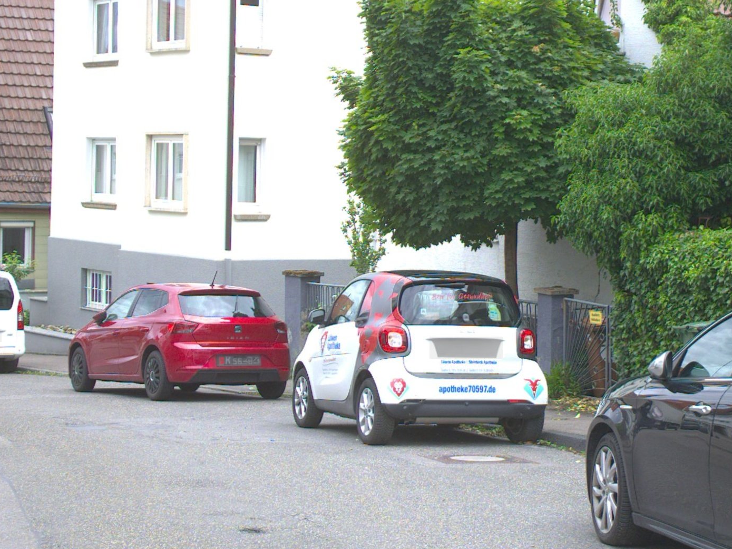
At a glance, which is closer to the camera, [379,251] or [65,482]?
[65,482]

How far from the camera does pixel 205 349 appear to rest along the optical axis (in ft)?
70.5

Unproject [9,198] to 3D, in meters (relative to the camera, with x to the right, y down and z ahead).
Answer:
(-8.13, -1.71, 41.36)

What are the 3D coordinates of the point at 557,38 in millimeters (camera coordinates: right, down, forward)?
(2242, -2747, 21067)

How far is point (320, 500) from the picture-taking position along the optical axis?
11.7 m

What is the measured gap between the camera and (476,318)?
51.9 ft

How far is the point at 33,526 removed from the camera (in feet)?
35.0

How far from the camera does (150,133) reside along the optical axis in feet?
110

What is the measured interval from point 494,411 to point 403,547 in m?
6.18

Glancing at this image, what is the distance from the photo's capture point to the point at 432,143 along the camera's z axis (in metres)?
21.4

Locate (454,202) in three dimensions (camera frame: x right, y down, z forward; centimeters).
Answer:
(105, -85, 2138)

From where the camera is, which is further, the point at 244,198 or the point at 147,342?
the point at 244,198

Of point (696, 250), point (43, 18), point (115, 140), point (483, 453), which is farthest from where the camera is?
point (43, 18)

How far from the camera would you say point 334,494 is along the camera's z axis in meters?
12.0

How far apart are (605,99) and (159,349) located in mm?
6528

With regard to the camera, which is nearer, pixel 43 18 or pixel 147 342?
pixel 147 342

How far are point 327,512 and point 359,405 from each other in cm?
559

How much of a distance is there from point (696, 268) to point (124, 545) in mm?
8697

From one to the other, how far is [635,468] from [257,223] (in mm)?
21946

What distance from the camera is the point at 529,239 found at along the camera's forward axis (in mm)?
22828

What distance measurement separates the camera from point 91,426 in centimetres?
1768

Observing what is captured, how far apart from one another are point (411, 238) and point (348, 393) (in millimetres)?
6828

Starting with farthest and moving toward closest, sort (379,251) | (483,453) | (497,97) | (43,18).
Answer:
(43,18), (379,251), (497,97), (483,453)
